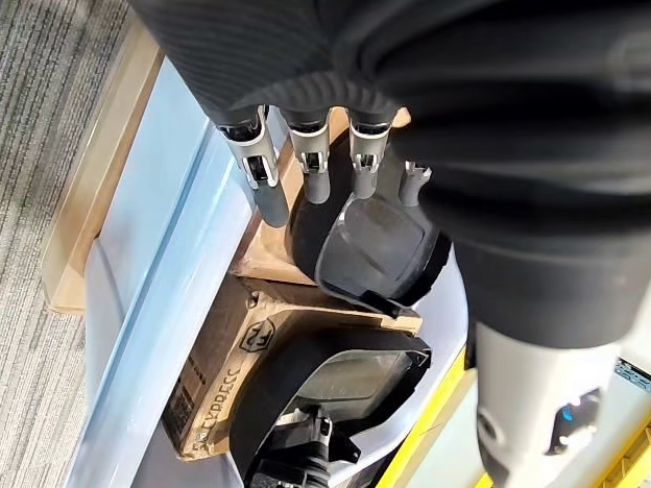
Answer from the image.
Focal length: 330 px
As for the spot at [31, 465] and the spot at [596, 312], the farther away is the spot at [31, 465].
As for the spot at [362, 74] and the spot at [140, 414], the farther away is the spot at [140, 414].
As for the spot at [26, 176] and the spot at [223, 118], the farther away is the spot at [26, 176].
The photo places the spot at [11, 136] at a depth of 54 cm.
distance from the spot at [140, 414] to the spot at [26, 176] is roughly 59 cm
